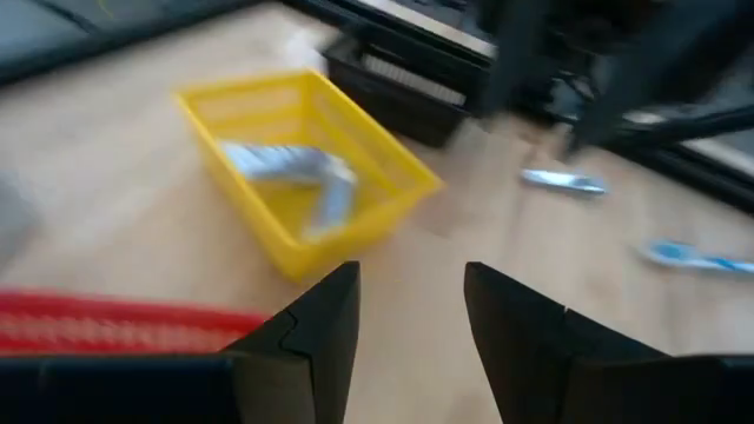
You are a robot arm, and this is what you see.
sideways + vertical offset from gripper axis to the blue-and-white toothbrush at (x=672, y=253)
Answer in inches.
9.5 in to the right / 3.4 in down.
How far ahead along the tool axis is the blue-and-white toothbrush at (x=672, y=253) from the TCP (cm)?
20.1 cm.
